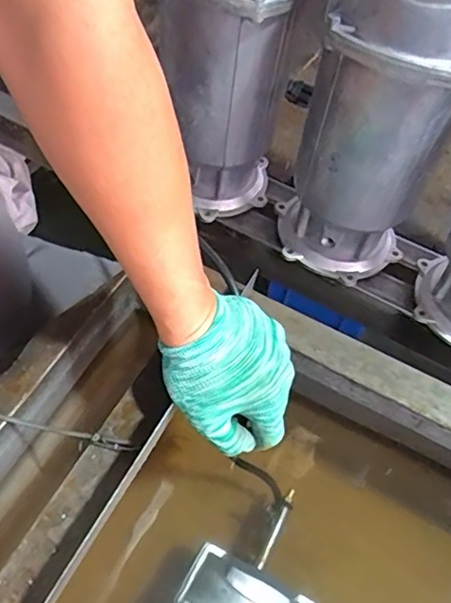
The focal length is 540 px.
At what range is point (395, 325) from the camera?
0.566 meters

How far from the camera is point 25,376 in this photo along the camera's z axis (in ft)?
1.532

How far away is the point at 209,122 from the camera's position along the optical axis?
0.503m

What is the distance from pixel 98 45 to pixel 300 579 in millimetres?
533

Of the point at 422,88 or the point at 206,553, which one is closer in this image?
the point at 422,88

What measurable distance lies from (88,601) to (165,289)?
1.172ft

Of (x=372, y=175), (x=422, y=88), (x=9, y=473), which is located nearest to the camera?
(x=422, y=88)

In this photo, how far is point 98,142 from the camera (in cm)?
27.9

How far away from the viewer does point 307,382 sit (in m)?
0.544

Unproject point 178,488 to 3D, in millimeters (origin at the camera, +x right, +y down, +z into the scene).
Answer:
(-53, 209, 595)

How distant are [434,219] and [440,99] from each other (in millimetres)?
279

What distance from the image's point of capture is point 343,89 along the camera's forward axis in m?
0.413

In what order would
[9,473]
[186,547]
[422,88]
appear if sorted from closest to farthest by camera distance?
[422,88] → [9,473] → [186,547]

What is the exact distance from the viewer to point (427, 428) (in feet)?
1.637

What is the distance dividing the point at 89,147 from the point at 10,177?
46.39 inches

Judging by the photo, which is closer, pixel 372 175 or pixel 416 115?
pixel 416 115

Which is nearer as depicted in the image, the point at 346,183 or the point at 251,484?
the point at 346,183

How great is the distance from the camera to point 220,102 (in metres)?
0.479

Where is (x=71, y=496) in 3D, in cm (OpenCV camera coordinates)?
(-12.0, 15.2, 41.0)

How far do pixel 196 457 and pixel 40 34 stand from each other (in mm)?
485

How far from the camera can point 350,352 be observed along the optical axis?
514mm

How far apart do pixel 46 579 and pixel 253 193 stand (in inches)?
16.99

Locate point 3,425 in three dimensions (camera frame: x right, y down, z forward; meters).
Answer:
(-0.184, 0.102, 0.435)
